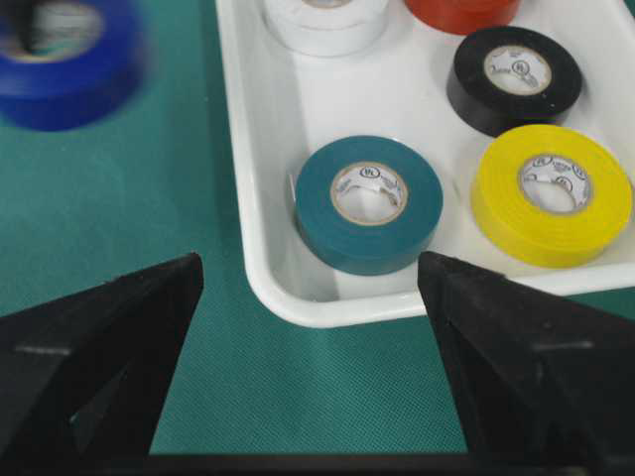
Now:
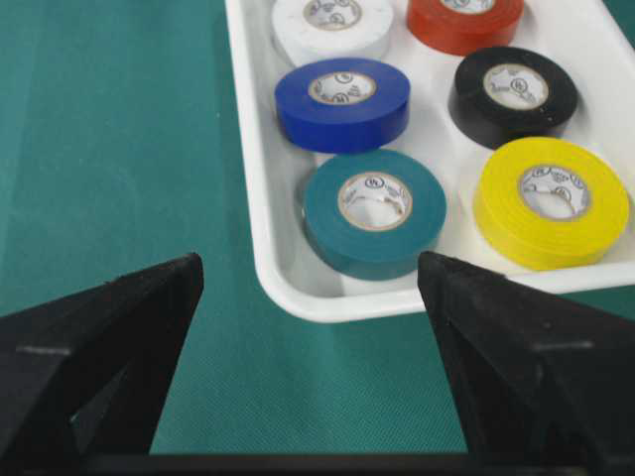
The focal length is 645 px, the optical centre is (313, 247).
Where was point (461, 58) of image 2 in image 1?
[461, 38]
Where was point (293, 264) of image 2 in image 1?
[283, 263]
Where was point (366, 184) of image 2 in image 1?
[361, 174]
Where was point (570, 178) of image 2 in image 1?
[571, 168]
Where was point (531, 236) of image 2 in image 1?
[531, 231]
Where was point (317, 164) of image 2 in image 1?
[310, 152]
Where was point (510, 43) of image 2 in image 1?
[511, 22]
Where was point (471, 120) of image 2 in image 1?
[470, 105]
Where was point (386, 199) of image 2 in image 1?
[381, 190]
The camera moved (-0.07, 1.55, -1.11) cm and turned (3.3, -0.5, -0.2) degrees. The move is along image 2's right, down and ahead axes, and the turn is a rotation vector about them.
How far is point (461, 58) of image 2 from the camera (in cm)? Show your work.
In image 1: (461, 38)
Lens distortion: small
With the camera's turn undone = (461, 38) rotated by (-3.3, 0.5, 0.2) degrees = (465, 78)
Parallax in y = 78 − 58 = 20 px
Pixels from centre = 78 − 247 = -169 px
Depth = (focal length × move down − pixels from centre × move ahead) / parallax = (645 × 1.55 − (-169) × (-1.11)) / 20 = (999.75 − 187.59) / 20 = 812.16 / 20 = 40.6 cm
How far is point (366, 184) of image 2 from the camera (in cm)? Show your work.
In image 1: (361, 174)
Lens distortion: small
With the camera's turn undone = (361, 174) rotated by (-3.3, 0.5, 0.2) degrees = (367, 212)
Parallax in y = 212 − 184 = 28 px
Pixels from centre = 212 − 247 = -35 px
Depth = (focal length × move down − pixels from centre × move ahead) / parallax = (645 × 1.55 − (-35) × (-1.11)) / 28 = (999.75 − 38.85) / 28 = 960.9 / 28 = 34.3 cm
